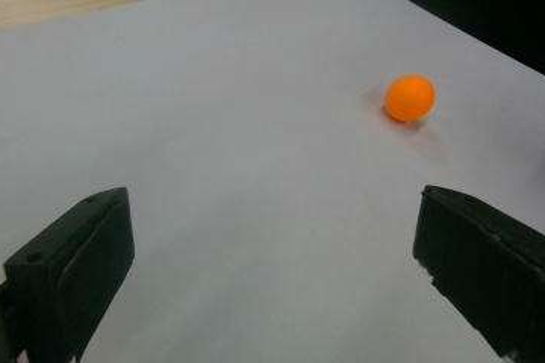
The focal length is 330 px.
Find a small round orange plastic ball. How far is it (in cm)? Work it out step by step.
Position in the image: (411, 89)
Opposite edges: (409, 74), (409, 121)
Size in the image = 121 - 74 = 47 px
Physical size ≈ 4.0 cm
Distance from the camera = focal length · physical size / size in the image = 330 · 4.0 / 47 = 28.1 cm
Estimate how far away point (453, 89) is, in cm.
34.8
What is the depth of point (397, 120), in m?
0.30
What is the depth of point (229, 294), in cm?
18.2
